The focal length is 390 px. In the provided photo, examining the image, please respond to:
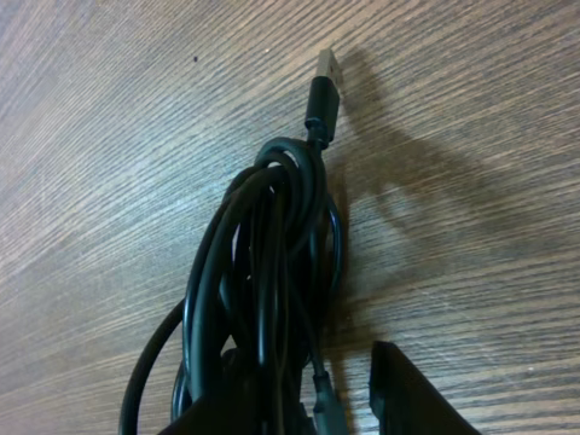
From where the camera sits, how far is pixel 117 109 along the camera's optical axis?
21.9 centimetres

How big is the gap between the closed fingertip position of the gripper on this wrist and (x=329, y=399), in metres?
0.06

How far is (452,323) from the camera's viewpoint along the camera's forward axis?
12.5cm

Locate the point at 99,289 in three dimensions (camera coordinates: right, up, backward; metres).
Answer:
(-0.112, -0.043, -0.242)

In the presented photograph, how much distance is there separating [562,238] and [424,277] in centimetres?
4.3

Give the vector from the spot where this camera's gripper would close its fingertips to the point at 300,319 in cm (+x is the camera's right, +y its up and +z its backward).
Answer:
(-0.5, 0.2, -3.1)

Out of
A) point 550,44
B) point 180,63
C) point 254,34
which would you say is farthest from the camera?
point 180,63

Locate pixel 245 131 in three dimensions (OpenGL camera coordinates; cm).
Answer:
(-1.8, 3.7, -16.9)

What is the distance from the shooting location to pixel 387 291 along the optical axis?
0.14 m

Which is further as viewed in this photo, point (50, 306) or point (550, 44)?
point (50, 306)

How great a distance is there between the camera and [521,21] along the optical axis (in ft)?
0.35

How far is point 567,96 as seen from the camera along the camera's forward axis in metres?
0.10

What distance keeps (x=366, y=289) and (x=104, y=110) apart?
0.18 meters

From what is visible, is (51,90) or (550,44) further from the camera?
(51,90)

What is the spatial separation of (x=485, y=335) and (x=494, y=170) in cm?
5.2

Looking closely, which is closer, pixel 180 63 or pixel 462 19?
pixel 462 19

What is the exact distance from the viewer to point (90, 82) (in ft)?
0.76

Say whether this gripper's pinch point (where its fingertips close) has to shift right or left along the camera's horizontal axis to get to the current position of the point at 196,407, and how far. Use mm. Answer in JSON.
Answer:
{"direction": "left", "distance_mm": 23}

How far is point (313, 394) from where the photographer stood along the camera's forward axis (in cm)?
15.7

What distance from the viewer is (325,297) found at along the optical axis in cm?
14.6

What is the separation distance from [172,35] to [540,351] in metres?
0.20

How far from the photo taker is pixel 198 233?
19.0 centimetres

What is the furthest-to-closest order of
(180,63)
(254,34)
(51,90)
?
(51,90) > (180,63) > (254,34)

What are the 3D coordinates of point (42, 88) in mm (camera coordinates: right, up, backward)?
(-157, 82, -263)

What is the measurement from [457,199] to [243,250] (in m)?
0.07

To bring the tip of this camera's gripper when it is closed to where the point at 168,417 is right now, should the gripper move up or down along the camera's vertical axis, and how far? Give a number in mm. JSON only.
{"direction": "down", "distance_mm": 72}
